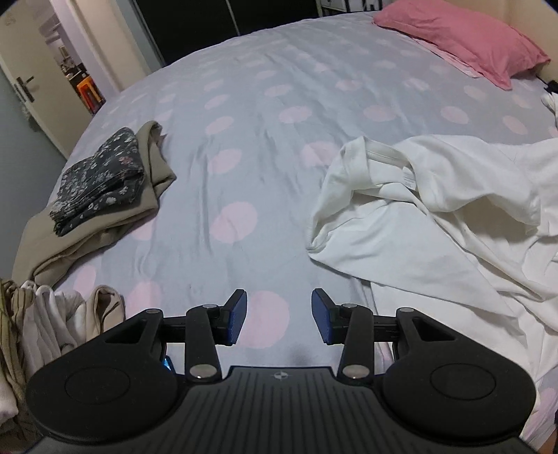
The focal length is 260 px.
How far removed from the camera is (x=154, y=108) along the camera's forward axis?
0.771m

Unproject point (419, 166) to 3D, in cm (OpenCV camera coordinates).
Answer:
(20.4, -9.7, 32.5)

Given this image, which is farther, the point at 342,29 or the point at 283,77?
the point at 342,29

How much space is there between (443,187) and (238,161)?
34.7 cm

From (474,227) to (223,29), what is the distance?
2473mm

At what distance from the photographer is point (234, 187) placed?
1.394ft

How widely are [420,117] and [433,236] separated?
0.293 meters

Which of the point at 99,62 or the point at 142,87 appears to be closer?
the point at 142,87

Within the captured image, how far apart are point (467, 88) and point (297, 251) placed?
25.88 inches

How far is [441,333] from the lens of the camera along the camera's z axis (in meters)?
0.073

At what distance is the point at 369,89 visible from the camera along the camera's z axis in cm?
52.2

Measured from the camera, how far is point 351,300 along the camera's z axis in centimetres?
28.1

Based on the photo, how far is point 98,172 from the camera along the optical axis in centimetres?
40.4

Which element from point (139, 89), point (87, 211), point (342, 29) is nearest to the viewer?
point (87, 211)

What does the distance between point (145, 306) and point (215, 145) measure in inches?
13.64

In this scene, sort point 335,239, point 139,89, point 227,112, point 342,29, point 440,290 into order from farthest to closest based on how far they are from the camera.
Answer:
1. point 139,89
2. point 342,29
3. point 227,112
4. point 335,239
5. point 440,290

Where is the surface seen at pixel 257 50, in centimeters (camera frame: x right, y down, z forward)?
(-8.1, -74.9, 86.5)

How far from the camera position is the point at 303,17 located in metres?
1.739

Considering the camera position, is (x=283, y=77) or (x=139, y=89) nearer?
(x=283, y=77)

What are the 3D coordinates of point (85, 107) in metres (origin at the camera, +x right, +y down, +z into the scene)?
(-2.029, -1.342, 1.929)

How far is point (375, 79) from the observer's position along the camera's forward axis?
1.807 feet

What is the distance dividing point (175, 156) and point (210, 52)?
2.932ft

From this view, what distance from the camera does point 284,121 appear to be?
50.8 cm
